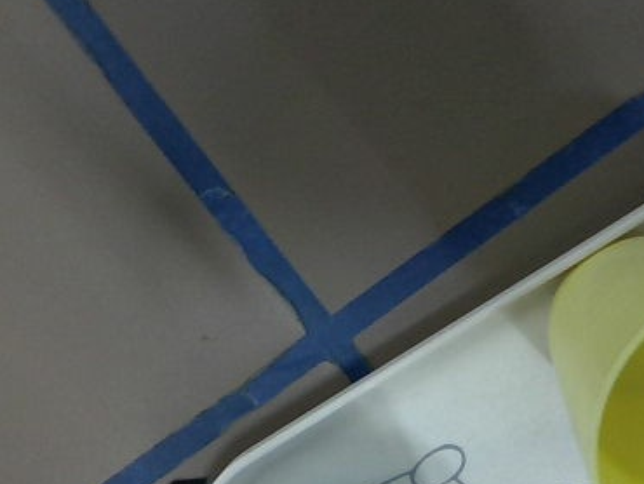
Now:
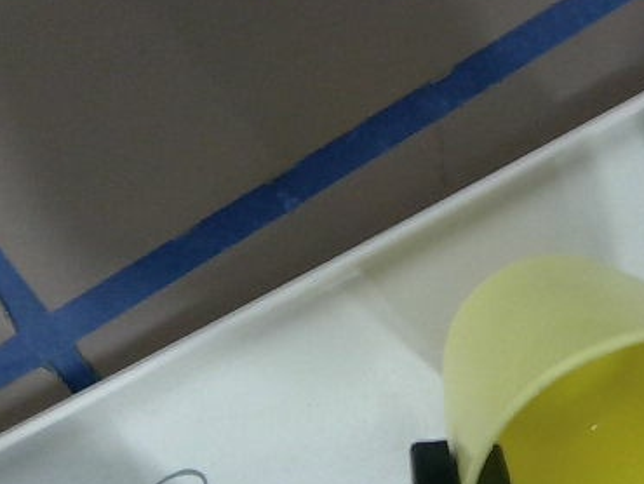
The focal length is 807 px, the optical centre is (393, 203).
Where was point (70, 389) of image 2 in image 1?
[349, 378]
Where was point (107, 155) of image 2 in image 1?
[370, 183]
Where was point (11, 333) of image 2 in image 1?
[302, 334]
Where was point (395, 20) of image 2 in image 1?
[601, 47]
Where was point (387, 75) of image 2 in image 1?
[596, 95]
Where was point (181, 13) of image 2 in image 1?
[424, 61]
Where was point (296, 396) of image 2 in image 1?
[536, 377]
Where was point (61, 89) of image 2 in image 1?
[333, 133]
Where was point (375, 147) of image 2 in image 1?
[589, 157]
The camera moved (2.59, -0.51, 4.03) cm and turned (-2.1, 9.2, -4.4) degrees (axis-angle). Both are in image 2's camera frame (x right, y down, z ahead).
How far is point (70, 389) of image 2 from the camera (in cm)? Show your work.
In image 1: (349, 378)
Lens distortion: small
Corrected for the turn = (349, 378) rotated by (2.1, -9.2, 4.4) degrees = (205, 342)
Disparity in x = 205 − 70 = 135 px
Pixels from centre = 205 − 393 = -188 px
Depth = (focal length × move right − pixels from centre × move ahead) ÷ disparity = (807 × 2.59 − (-188) × 4.03) ÷ 135 = (2090.13 − (-757.64)) ÷ 135 = 2847.77 ÷ 135 = 21.1 cm
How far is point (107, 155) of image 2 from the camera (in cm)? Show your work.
In image 1: (370, 183)
Lens distortion: small
Corrected for the turn = (370, 183) rotated by (2.1, -9.2, 4.4) degrees = (241, 146)
Disparity in x = 241 − 107 = 134 px
Pixels from centre = 241 − 393 = -152 px
Depth = (focal length × move right − pixels from centre × move ahead) ÷ disparity = (807 × 2.59 − (-152) × 4.03) ÷ 134 = (2090.13 − (-612.56)) ÷ 134 = 2702.69 ÷ 134 = 20.2 cm
